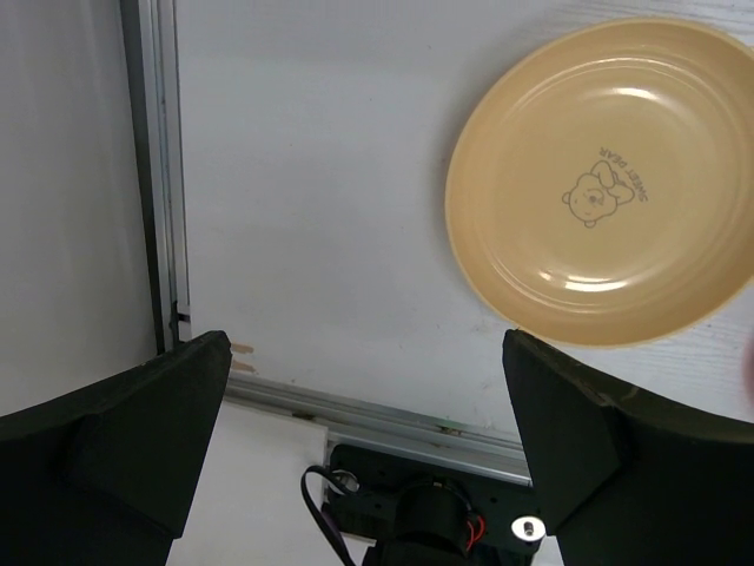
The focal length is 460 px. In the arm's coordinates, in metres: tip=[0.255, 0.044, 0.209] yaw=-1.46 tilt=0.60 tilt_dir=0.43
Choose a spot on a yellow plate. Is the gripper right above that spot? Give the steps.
Yellow plate: pixel (601, 191)
Going straight down, the gripper lands at: (430, 225)
Gap right in the picture: about 0.111 m
Gap up in the picture: about 0.028 m
Picture right, in the arm's axes = (cos(yaw), sin(yaw)) = (cos(-1.46), sin(-1.46)) = (0.111, -0.994)
Picture up, in the arm's axes = (-sin(yaw), cos(yaw)) = (0.994, 0.111)
Move = gap right * picture right + gap up * picture up = 0.111 * (0.111, -0.994) + 0.028 * (0.994, 0.111) = (0.040, -0.107) m
Goal = tip + move = (0.255, 0.044) + (0.040, -0.107) = (0.295, -0.063) m
Length of the move = sqrt(0.040^2 + (-0.107)^2) = 0.114 m
Lined up (within 0.02 m)? 0.114 >= 0.02, so no
